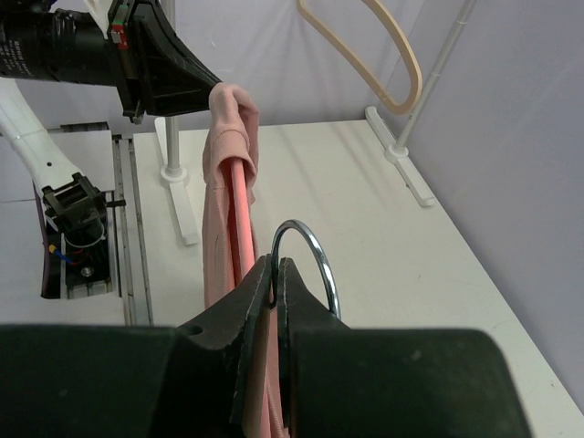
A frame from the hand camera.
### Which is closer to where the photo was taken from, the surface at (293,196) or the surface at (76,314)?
surface at (76,314)

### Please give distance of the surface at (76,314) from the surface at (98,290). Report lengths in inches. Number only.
1.9

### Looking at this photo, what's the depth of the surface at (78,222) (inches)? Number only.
22.0

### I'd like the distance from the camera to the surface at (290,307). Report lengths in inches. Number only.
3.5

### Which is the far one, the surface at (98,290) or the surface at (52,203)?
surface at (98,290)

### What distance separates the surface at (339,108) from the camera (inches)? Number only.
40.5

